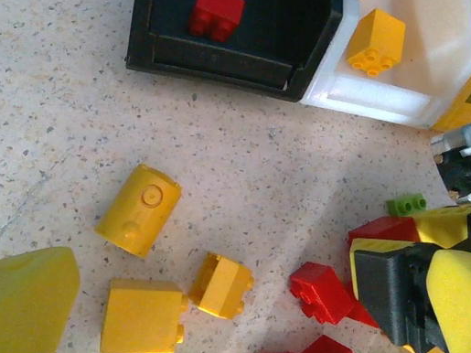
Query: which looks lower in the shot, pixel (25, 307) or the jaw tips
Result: Pixel (25, 307).
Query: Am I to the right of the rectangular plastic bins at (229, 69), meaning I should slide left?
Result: Yes.
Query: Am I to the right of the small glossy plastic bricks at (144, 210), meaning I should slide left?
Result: Yes.
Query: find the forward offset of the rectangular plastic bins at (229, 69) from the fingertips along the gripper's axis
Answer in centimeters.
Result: 15.8
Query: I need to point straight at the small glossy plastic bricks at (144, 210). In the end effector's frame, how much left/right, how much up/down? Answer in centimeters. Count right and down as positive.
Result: [-6.0, 5.5]
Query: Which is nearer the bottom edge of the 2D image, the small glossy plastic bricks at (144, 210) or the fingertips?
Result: The fingertips.
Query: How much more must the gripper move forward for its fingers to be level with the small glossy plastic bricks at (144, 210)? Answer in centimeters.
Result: 9.1
